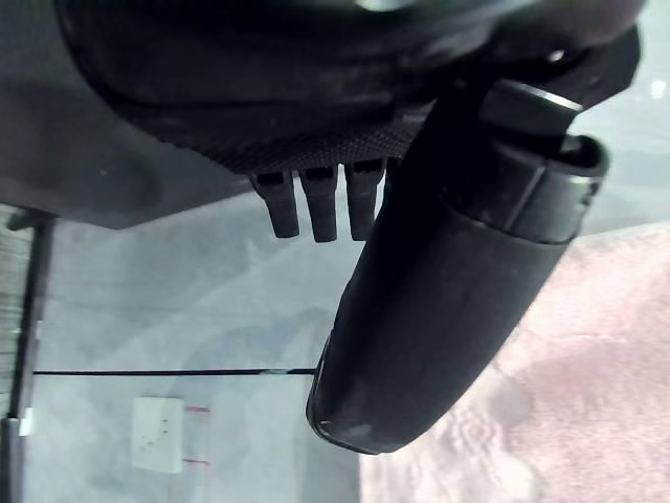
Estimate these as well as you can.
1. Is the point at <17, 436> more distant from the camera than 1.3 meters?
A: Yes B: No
B
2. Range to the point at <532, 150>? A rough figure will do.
0.05 meters.
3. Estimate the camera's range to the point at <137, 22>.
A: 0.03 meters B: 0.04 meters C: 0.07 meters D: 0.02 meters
B
